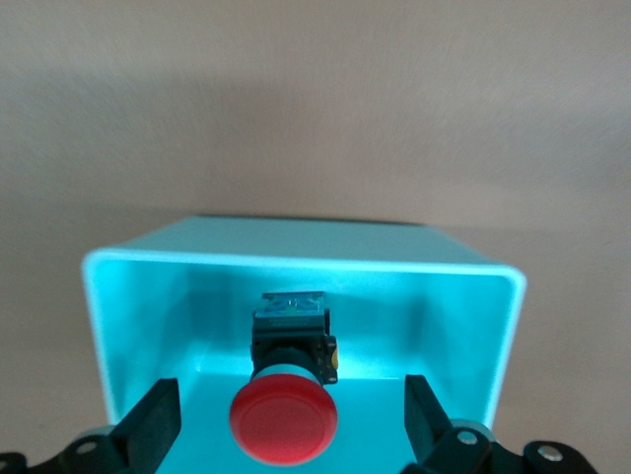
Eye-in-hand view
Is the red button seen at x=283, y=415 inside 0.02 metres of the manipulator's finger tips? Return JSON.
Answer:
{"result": false}
